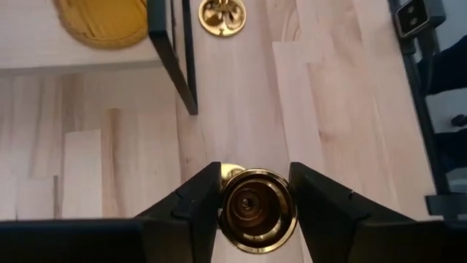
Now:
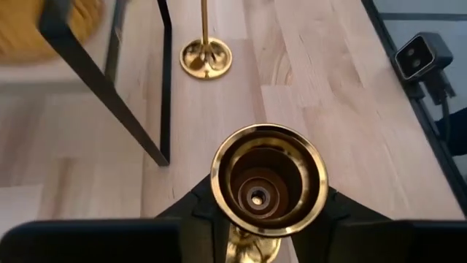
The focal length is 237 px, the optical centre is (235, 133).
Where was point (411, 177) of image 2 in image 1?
[391, 123]
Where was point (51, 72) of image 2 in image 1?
[137, 54]
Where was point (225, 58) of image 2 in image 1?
[241, 16]
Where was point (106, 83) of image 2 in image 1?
[175, 61]
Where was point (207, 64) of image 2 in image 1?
[223, 23]
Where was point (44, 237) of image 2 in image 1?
on the gripper
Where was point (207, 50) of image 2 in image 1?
[224, 9]
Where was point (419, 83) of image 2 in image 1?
[414, 39]
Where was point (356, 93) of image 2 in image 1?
[356, 49]
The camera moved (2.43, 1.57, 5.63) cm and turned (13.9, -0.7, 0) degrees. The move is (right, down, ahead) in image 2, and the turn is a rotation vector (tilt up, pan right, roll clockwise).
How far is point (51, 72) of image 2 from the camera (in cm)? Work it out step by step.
Match in image 1: (137, 54)
Lens distortion: small
Corrected for the turn = (137, 54) rotated by (-13.9, 0.7, 0) degrees = (145, 114)
Disparity in x = 145 - 51 = 94 px
Pixels from centre = 145 - 235 = -90 px
Depth = (focal length * move right - pixels from centre * move ahead) / disparity = (237 * 2.43 - (-90) * 5.63) / 94 = (575.91 - (-506.7)) / 94 = 1082.61 / 94 = 11.5 cm
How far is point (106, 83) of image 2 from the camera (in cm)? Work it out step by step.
Match in image 1: (175, 61)
Lens distortion: small
Corrected for the turn = (175, 61) rotated by (-13.9, 0.7, 0) degrees = (181, 121)
Disparity in x = 181 - 106 = 75 px
Pixels from centre = 181 - 235 = -54 px
Depth = (focal length * move right - pixels from centre * move ahead) / disparity = (237 * 2.43 - (-54) * 5.63) / 75 = (575.91 - (-304.02)) / 75 = 879.93 / 75 = 11.7 cm
